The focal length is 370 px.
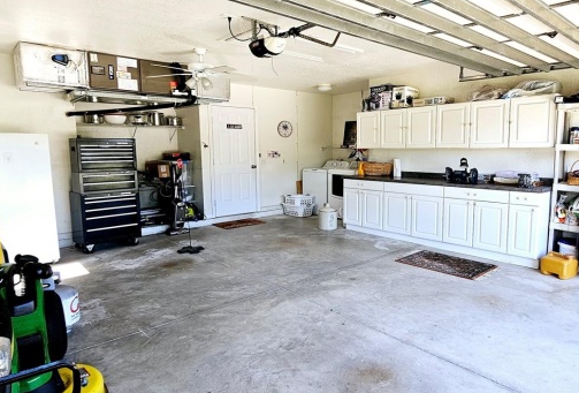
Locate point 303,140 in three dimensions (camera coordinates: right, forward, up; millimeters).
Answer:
(353, 8223, 1267)

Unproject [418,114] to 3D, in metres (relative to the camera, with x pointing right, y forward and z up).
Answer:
(1.98, 5.47, 1.25)

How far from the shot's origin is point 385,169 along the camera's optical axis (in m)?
6.32

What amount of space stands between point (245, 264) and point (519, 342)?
306cm

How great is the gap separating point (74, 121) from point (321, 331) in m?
4.93

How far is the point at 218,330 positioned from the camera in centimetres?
311

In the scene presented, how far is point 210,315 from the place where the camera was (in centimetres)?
339

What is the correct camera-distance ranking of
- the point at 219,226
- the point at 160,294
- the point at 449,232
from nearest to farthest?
the point at 160,294
the point at 449,232
the point at 219,226

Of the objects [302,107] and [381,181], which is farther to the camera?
[302,107]

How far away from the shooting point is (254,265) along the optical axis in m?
4.71

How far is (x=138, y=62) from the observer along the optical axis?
495 cm

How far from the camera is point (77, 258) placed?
529 centimetres

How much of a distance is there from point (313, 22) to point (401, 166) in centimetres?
391

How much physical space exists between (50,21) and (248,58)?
2.18 metres

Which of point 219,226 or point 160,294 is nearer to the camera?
point 160,294

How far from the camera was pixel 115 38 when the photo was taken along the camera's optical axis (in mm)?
4061

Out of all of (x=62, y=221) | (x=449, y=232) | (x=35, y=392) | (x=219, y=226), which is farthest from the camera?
(x=219, y=226)

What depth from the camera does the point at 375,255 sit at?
195 inches

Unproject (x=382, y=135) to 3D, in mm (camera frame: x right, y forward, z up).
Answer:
(1568, 6014, 1018)

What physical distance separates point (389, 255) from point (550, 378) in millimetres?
2702

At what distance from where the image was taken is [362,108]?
7.58m

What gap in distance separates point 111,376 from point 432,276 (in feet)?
10.3

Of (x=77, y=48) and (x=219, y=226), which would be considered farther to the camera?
(x=219, y=226)
